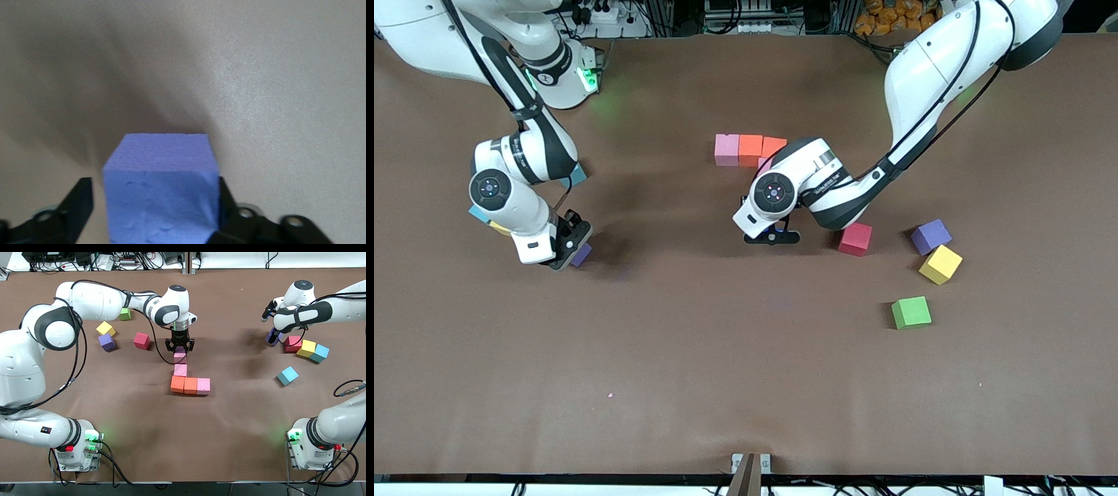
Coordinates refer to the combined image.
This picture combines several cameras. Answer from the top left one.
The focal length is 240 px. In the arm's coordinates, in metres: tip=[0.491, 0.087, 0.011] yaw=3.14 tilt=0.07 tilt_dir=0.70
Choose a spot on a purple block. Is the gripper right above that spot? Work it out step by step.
Purple block: pixel (160, 194)
Spot straight below the gripper: (152, 183)
Error right in the picture ≈ 0.009 m
Error up in the picture ≈ 0.019 m (measured parallel to the ground, though from here the point appears below the landing spot)
Picture right, in the arm's axes = (cos(yaw), sin(yaw)) = (cos(3.14), sin(3.14)) = (-1.000, 0.002)
Picture up, in the arm's axes = (-sin(yaw), cos(yaw)) = (-0.002, -1.000)
Move = error right × picture right + error up × picture up = 0.009 × (-1.000, 0.002) + 0.019 × (-0.002, -1.000) = (-0.009, -0.019) m
Target = tip + move = (0.491, 0.087) + (-0.009, -0.019) = (0.482, 0.068) m
Length of the move = √((-0.009)² + (-0.019)²) = 0.021 m
Lined up (within 0.02 m)? 0.021 ≥ 0.02, so no
